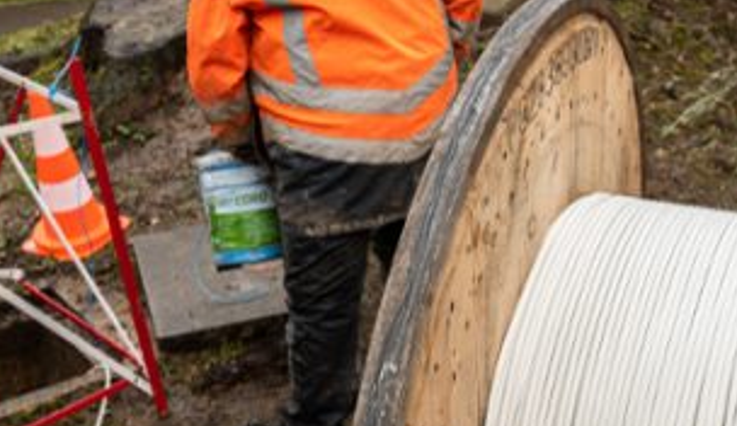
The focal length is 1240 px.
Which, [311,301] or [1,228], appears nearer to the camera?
[311,301]

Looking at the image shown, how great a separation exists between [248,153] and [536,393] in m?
1.71

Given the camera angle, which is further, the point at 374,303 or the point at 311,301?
the point at 374,303

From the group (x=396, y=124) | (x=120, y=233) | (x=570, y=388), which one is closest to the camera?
(x=570, y=388)

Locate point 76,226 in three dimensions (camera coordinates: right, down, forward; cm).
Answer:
(-130, 6, 544)

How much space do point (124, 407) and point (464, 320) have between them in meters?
2.45

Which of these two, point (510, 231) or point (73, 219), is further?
point (73, 219)

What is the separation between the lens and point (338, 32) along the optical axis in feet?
11.2

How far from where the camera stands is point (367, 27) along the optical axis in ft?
11.2

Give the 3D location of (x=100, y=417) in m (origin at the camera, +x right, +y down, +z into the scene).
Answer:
(-0.92, 0.70, 4.19)

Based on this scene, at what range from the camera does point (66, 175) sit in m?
5.38

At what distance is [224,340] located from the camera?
4687mm

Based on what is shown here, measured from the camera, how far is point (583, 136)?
2.78 m

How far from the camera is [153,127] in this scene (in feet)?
21.9

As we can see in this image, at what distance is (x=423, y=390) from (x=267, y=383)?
2.64 m

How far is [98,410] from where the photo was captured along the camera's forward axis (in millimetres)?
4324

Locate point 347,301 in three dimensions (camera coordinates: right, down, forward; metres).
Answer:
(-0.06, 0.27, 3.73)

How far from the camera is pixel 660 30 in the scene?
777cm

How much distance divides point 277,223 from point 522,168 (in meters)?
1.61

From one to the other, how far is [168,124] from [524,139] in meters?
4.52

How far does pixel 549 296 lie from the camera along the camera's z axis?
2.47 metres

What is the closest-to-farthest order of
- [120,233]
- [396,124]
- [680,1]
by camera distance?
1. [396,124]
2. [120,233]
3. [680,1]

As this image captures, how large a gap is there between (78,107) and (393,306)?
2385 millimetres
